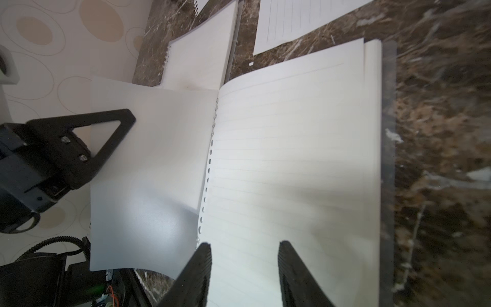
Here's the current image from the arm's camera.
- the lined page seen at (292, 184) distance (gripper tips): 58 mm
